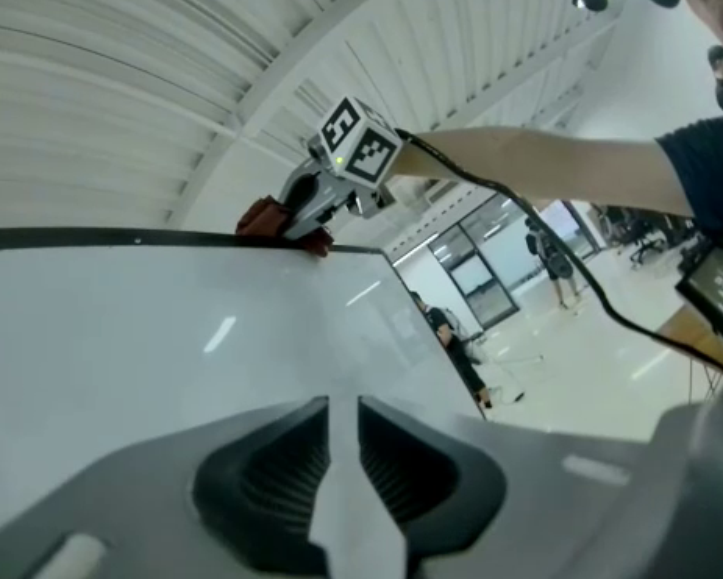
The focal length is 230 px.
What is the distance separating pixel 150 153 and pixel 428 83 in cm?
197.9

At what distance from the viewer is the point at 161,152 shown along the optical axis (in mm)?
924

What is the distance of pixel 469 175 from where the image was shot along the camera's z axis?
27.3 cm

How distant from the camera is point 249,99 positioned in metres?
0.943

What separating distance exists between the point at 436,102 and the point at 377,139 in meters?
2.167

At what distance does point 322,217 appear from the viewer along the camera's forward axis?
0.994 ft

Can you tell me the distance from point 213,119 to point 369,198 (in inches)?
50.80

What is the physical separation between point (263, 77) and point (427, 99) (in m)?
1.362

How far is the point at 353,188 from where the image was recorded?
27.5cm

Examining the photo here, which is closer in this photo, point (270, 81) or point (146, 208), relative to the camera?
point (270, 81)

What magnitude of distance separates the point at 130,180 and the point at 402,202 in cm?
272.0

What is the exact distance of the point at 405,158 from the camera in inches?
11.90

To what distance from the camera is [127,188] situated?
93.2 cm

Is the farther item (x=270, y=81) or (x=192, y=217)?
(x=192, y=217)

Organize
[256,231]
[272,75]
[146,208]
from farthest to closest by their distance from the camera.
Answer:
[146,208] > [272,75] > [256,231]

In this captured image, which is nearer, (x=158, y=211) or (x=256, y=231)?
(x=256, y=231)

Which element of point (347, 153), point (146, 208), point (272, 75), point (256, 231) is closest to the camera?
point (347, 153)

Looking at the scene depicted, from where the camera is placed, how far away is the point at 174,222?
4.280ft

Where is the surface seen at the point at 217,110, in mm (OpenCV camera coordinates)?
(-733, -954, 924)

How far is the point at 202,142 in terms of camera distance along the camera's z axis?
104.4 centimetres

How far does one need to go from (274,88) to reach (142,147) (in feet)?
2.530

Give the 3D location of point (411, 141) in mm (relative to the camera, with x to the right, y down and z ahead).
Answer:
(69, -196, 282)

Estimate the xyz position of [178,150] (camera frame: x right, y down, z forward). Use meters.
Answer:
(-1.012, -0.793, 0.986)
